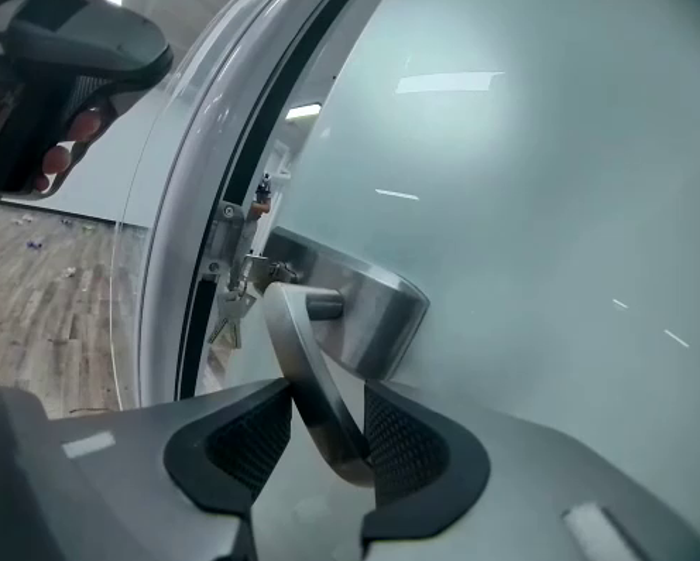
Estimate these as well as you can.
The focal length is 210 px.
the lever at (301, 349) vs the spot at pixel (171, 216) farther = The spot at pixel (171, 216)
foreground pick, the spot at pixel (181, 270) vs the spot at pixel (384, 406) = The spot at pixel (384, 406)
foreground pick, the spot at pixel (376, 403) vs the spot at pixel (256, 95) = The spot at pixel (376, 403)
